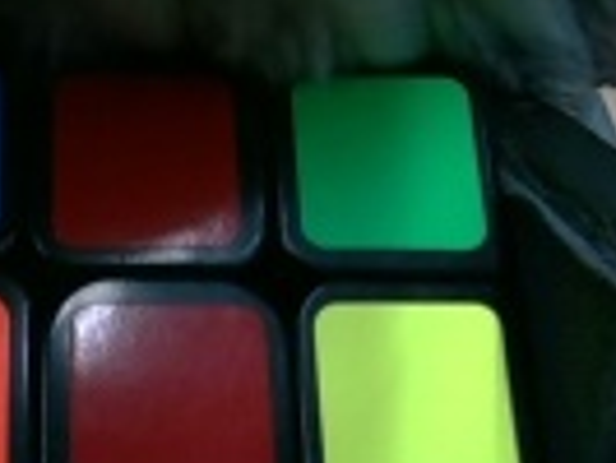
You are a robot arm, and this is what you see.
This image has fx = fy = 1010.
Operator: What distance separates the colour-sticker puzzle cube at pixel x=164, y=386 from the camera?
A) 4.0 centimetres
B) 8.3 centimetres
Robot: B
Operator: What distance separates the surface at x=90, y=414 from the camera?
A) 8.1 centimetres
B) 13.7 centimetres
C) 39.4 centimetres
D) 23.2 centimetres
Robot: A
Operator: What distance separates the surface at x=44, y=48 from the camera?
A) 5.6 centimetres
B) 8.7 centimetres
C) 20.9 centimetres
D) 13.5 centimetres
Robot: B
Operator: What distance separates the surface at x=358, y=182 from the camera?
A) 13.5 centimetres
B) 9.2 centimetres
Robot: B
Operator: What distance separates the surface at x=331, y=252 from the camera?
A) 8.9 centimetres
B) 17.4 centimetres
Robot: A
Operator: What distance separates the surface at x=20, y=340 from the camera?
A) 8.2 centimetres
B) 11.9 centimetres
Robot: A
